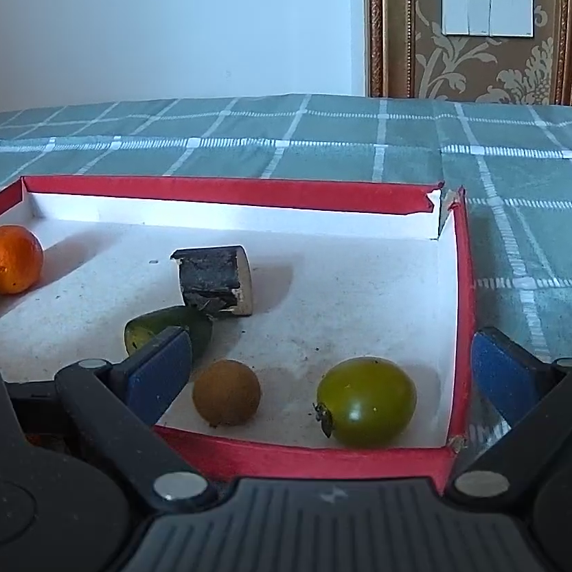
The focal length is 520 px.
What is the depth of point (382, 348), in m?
0.231
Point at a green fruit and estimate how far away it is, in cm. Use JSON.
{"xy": [365, 397], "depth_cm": 17.0}
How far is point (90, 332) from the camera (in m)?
0.240
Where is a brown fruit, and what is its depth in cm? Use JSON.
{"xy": [228, 388], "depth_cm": 18.6}
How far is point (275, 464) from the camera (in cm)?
14.9
